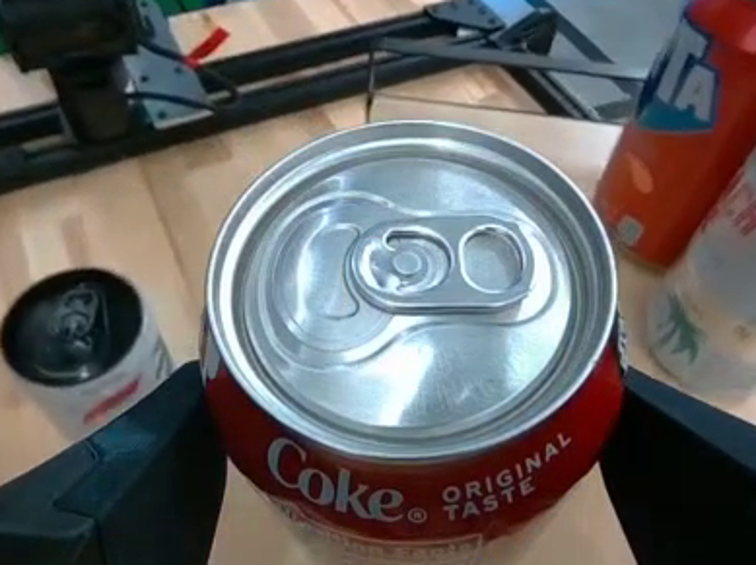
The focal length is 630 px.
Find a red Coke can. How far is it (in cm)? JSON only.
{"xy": [411, 371], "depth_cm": 8.0}
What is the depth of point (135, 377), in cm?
24.9
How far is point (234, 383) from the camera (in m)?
0.082
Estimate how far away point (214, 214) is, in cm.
48.7
